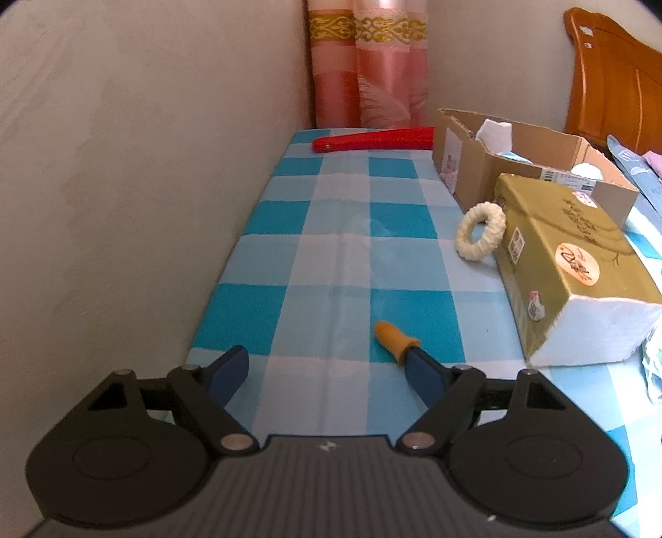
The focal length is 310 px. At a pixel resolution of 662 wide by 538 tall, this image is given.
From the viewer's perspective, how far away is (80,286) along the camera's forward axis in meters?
0.091

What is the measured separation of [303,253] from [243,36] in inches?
8.25

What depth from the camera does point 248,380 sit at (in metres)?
0.158

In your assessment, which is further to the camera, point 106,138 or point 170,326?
point 170,326

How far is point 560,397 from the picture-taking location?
64 mm

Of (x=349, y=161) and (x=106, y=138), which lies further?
(x=349, y=161)

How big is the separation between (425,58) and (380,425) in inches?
25.82

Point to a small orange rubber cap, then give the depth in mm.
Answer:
(394, 337), 161 mm

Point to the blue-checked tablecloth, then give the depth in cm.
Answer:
(331,257), 22.7 cm

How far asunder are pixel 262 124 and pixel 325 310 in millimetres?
221

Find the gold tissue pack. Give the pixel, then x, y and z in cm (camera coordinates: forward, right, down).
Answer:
(567, 265), at (12.1, 12.2, -0.7)

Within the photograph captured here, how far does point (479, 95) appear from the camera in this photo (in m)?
0.898

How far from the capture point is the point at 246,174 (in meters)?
0.263

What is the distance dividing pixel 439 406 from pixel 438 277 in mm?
146

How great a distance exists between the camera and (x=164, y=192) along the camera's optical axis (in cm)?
14.4

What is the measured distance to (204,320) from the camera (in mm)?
190

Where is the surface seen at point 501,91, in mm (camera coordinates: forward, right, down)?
(864, 658, -702)

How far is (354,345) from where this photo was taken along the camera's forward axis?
171mm

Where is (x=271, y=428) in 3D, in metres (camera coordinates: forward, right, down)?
(0.137, -0.027, 0.074)

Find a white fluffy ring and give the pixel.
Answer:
(480, 231)

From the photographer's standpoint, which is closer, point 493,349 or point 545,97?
point 493,349
